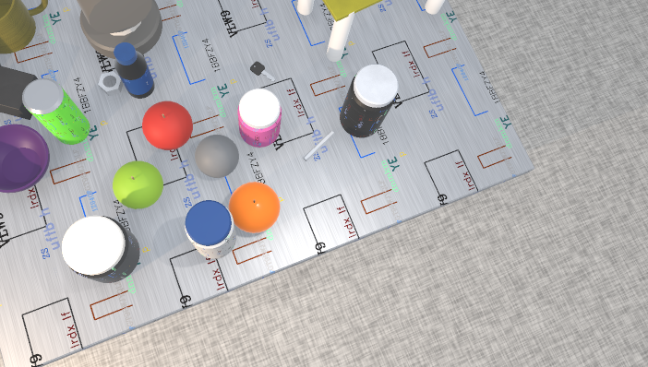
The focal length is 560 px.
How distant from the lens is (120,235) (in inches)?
28.91

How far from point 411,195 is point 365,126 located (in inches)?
5.46

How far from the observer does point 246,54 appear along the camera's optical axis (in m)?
0.933

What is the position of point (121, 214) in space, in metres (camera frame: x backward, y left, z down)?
(-0.841, 0.308, 0.047)

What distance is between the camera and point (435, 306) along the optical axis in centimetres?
151.9

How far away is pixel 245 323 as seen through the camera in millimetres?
1450

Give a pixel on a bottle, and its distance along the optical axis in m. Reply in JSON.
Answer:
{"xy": [133, 71], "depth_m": 0.810}

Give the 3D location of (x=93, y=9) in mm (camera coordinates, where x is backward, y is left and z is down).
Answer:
(-762, 320, -242)

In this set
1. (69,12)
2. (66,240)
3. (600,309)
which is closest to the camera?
(66,240)

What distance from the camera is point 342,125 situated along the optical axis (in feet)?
2.978

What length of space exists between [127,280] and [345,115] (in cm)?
41.2

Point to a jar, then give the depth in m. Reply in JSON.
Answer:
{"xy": [368, 100], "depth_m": 0.784}

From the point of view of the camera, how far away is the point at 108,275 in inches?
29.21

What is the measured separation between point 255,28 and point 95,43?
10.24 inches

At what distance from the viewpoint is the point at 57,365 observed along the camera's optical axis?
1.373 meters

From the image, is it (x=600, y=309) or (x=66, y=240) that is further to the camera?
(x=600, y=309)

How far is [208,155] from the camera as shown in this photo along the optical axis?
81.5 cm

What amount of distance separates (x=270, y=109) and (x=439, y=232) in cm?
89.9
